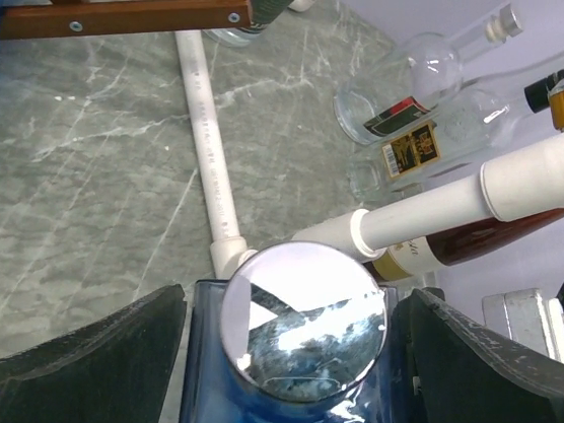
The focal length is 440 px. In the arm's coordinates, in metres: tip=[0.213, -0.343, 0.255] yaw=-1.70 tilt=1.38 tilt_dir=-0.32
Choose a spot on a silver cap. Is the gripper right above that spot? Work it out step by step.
Silver cap: pixel (304, 308)
Where the gripper would land: (60, 365)
Gap right in the picture ≈ -0.036 m, after correcting for the viewing angle (in raw pixels, the point is right of the landing spot)
Gap up in the picture ≈ -0.019 m, after correcting for the viewing angle (in raw pixels, the point is above the landing spot)
Picture right, in the arm's axes = (cos(yaw), sin(yaw)) = (cos(-1.70), sin(-1.70)) = (-0.129, -0.992)
Picture up, in the arm's axes = (-sin(yaw), cos(yaw)) = (0.992, -0.129)
Move = gap right * picture right + gap up * picture up = -0.036 * (-0.129, -0.992) + (-0.019) * (0.992, -0.129) = (-0.014, 0.038) m
New position = tip + move = (0.213, -0.343) + (-0.014, 0.038) = (0.199, -0.305) m
Distance to move = sqrt((-0.014)^2 + 0.038^2) = 0.040 m
Lined up (within 0.02 m)? 0.040 >= 0.02, so no
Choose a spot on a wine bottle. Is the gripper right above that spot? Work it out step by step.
Wine bottle: pixel (453, 245)
Where the gripper would land: (60, 365)
Gap right in the picture ≈ 0.314 m
Gap up in the picture ≈ 0.148 m
Picture right, in the arm's axes = (cos(yaw), sin(yaw)) = (cos(-1.70), sin(-1.70)) = (-0.129, -0.992)
Picture up, in the arm's axes = (-sin(yaw), cos(yaw)) = (0.992, -0.129)
Move = gap right * picture right + gap up * picture up = 0.314 * (-0.129, -0.992) + 0.148 * (0.992, -0.129) = (0.106, -0.331) m
New position = tip + move = (0.213, -0.343) + (0.106, -0.331) = (0.319, -0.674) m
Distance to move = sqrt(0.106^2 + (-0.331)^2) = 0.348 m
Lined up (within 0.02 m)? 0.348 >= 0.02, so no
